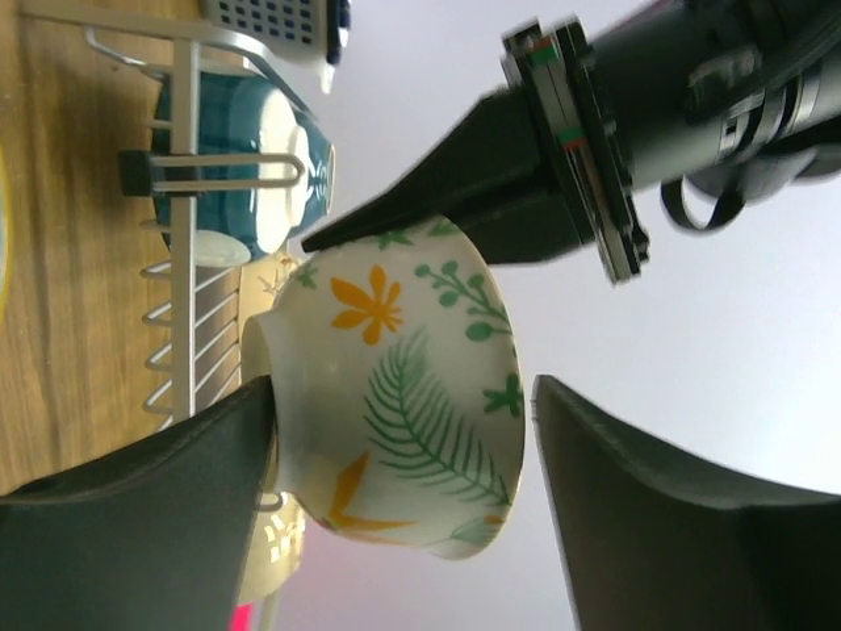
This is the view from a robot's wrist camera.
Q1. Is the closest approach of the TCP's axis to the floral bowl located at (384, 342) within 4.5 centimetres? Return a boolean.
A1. True

